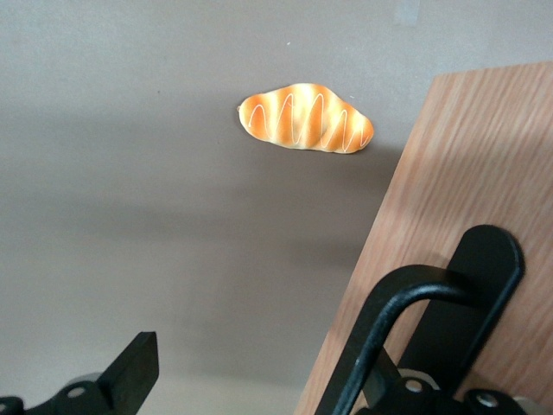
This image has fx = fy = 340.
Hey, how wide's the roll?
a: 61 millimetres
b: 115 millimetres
a
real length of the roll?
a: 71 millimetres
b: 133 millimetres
b
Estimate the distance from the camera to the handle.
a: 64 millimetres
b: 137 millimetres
b
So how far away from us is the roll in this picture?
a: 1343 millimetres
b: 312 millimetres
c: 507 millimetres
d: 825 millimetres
b
